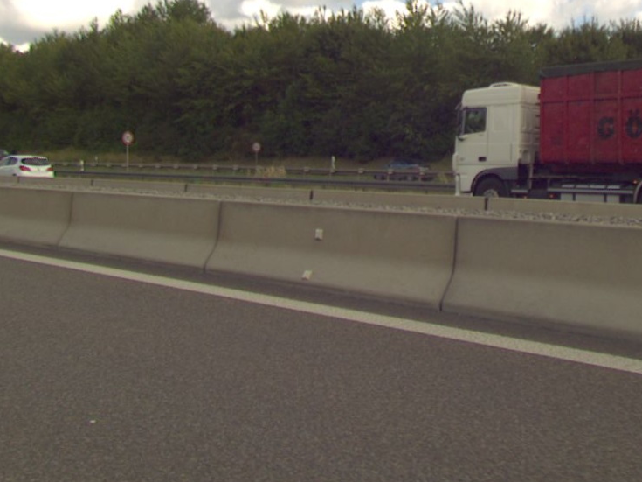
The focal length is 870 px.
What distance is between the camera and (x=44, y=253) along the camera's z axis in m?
12.9

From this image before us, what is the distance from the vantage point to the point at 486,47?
193ft

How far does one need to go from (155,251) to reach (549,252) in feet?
18.3

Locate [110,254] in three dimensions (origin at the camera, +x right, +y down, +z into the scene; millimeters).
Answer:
(-2688, 146, 11688)

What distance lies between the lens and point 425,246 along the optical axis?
7943 millimetres

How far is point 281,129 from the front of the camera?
71884 mm

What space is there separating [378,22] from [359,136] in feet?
29.0

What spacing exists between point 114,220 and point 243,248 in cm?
281

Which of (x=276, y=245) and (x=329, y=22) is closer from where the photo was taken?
(x=276, y=245)

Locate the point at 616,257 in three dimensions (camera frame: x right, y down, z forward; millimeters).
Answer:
(2268, 133, 6571)

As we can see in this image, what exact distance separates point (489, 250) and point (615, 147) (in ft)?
45.6

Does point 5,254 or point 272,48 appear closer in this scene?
point 5,254

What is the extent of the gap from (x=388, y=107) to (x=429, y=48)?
534 centimetres

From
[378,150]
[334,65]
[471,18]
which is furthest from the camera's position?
[334,65]

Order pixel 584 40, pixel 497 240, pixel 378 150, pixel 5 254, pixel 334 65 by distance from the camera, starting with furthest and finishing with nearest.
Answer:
pixel 334 65 → pixel 378 150 → pixel 584 40 → pixel 5 254 → pixel 497 240

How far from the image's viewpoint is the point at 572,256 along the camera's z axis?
684 cm

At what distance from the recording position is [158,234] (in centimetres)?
1114

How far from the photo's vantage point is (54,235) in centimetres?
1293

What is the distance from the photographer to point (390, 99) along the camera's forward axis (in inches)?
2669

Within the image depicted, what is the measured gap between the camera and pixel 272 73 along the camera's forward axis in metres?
74.4

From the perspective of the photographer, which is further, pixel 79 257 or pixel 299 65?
pixel 299 65

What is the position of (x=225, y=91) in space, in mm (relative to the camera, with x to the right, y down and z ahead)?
(-8526, -13121, 78977)

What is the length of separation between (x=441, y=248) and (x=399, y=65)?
193 feet
